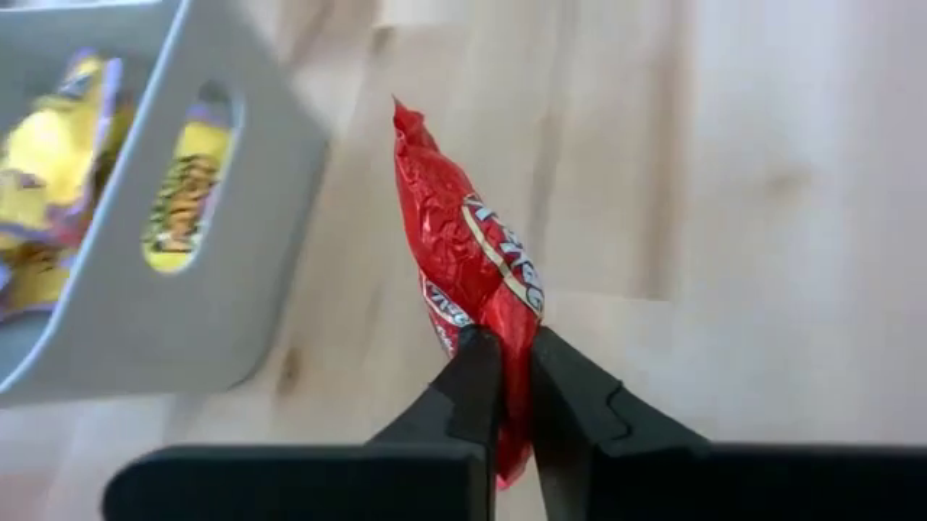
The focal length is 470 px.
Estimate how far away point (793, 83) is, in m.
0.157
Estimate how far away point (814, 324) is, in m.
0.135
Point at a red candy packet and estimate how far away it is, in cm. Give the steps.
Location: (478, 274)
Opposite edges: (427, 304), (530, 261)
Size in pixels = √((530 − 427)² + (304 − 261)²) = 112 px
True size ≈ 2.6 cm
Distance from the camera = focal length × true size ÷ size in pixels = 470 × 2.6 ÷ 112 = 10.9 cm
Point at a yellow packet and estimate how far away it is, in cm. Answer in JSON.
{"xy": [60, 139], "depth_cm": 15.9}
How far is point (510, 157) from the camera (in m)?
0.175
